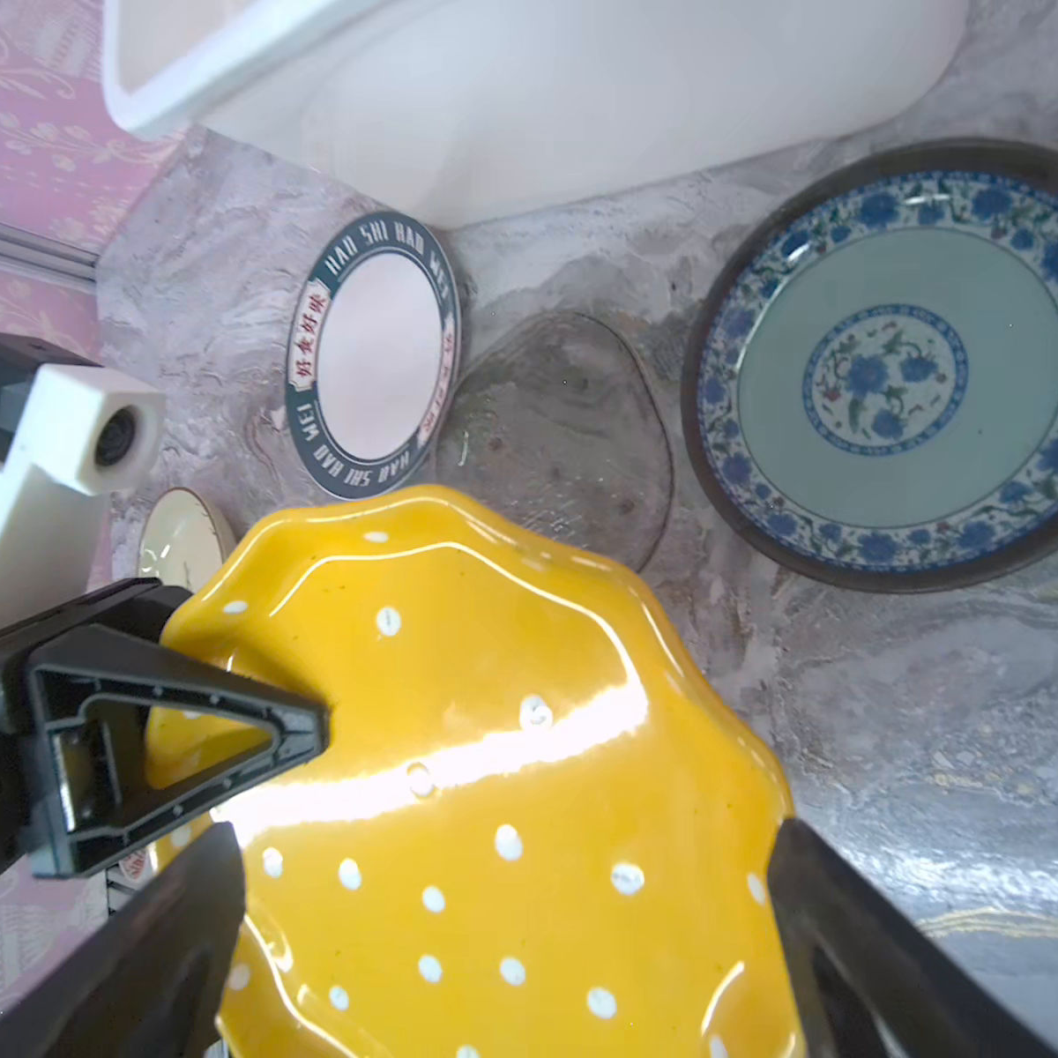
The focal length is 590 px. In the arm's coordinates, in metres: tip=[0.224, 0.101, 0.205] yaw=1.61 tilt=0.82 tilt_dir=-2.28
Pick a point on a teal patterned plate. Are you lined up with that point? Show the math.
Teal patterned plate: at (935, 367)
Going straight down, the gripper lands at: (659, 758)
Error right in the picture ≈ 0.052 m
Error up in the picture ≈ 0.112 m
Picture right, in the arm's axes = (cos(yaw), sin(yaw)) = (cos(1.61), sin(1.61)) = (-0.039, 0.999)
Picture up, in the arm's axes = (-sin(yaw), cos(yaw)) = (-0.999, -0.039)
Move = error right × picture right + error up × picture up = 0.052 × (-0.039, 0.999) + 0.112 × (-0.999, -0.039) = (-0.114, 0.048) m
Goal = tip + move = (0.224, 0.101) + (-0.114, 0.048) = (0.110, 0.149) m
Distance to move = √((-0.114)² + 0.048²) = 0.124 m
Lined up (within 0.02 m)? 0.124 ≥ 0.02, so no
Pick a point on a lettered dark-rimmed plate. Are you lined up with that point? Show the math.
Lettered dark-rimmed plate: at (375, 353)
Going straight down, the gripper lands at: (659, 758)
Error right in the picture ≈ -0.263 m
Error up in the picture ≈ 0.178 m
Picture right, in the arm's axes = (cos(yaw), sin(yaw)) = (cos(1.61), sin(1.61)) = (-0.039, 0.999)
Picture up, in the arm's axes = (-sin(yaw), cos(yaw)) = (-0.999, -0.039)
Move = error right × picture right + error up × picture up = -0.263 × (-0.039, 0.999) + 0.178 × (-0.999, -0.039) = (-0.168, -0.270) m
Goal = tip + move = (0.224, 0.101) + (-0.168, -0.270) = (0.056, -0.169) m
Distance to move = √((-0.168)² + (-0.270)²) = 0.318 m
Lined up (within 0.02 m)? 0.318 ≥ 0.02, so no
